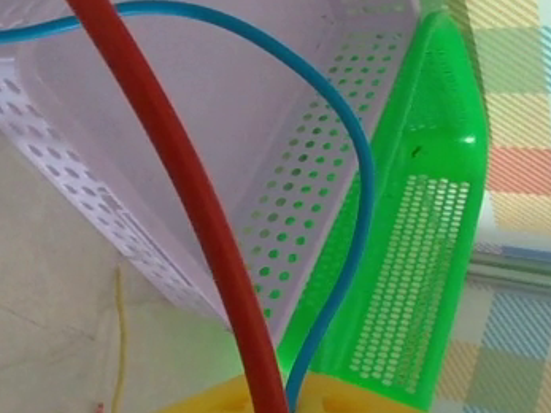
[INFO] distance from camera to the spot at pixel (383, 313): 27 in
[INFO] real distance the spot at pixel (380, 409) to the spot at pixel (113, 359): 14 in
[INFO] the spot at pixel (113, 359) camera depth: 16 in
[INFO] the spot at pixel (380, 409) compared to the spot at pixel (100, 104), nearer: the spot at pixel (380, 409)
